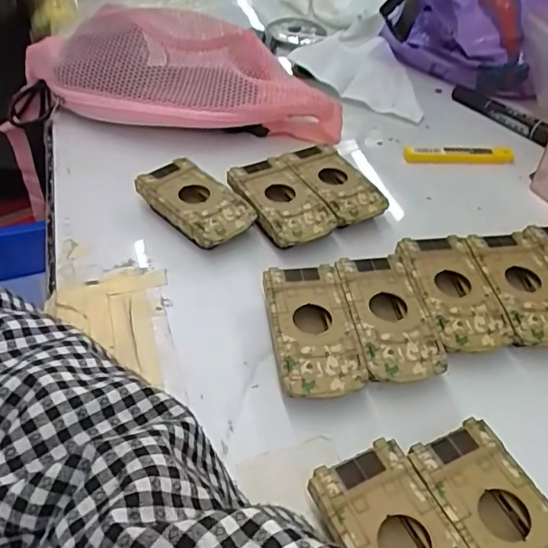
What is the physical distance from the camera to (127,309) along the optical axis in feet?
1.208

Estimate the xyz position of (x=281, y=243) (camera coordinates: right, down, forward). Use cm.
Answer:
(0.6, -2.2, 40.0)

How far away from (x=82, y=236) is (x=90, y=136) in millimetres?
141

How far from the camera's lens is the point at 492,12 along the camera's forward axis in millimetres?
547

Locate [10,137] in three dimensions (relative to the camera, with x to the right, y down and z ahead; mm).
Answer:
(-330, -171, 678)

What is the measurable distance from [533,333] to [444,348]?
6.1cm

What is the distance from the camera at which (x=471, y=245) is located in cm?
39.2

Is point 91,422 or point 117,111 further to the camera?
point 117,111

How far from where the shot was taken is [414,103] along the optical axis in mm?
578

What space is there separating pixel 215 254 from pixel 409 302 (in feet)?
0.478

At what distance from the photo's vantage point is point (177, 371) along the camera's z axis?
33.3 cm

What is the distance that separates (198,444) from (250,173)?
0.261m

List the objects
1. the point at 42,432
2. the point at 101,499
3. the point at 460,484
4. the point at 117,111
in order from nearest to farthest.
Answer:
the point at 101,499 < the point at 42,432 < the point at 460,484 < the point at 117,111

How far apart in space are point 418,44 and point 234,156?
274 millimetres

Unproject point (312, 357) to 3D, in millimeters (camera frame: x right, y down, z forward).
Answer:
(23, 49, 316)

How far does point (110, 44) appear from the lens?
19.61 inches

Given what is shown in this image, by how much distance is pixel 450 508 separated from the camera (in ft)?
0.844

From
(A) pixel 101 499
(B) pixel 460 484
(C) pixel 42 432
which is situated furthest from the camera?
(B) pixel 460 484

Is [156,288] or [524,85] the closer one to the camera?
[156,288]

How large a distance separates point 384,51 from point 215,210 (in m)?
0.351

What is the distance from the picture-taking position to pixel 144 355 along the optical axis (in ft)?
1.127

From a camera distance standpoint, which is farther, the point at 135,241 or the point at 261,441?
the point at 135,241

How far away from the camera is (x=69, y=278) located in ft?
1.273
